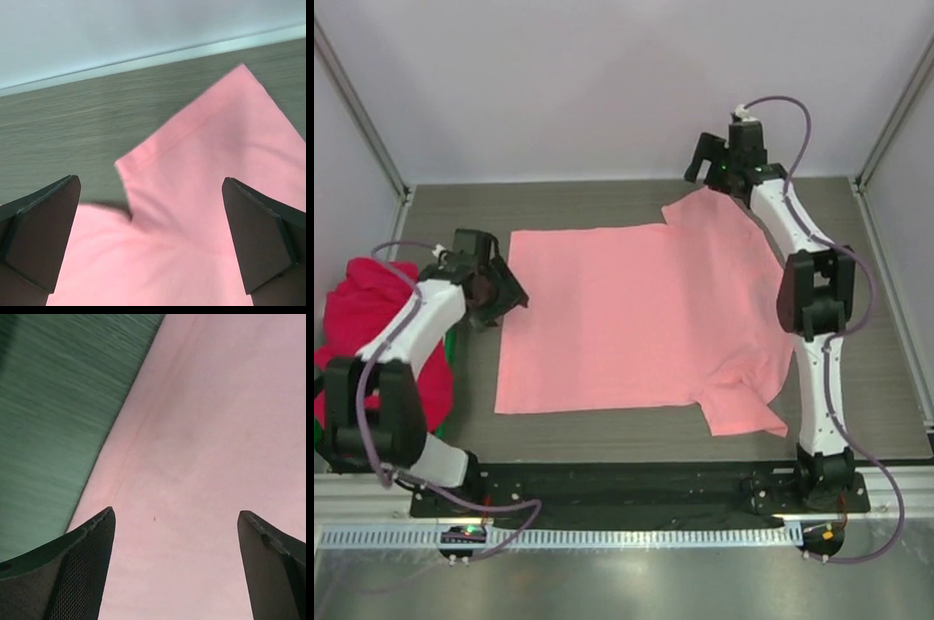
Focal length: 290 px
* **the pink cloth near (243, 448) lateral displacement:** right by 50 millimetres
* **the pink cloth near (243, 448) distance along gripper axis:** 80 millimetres
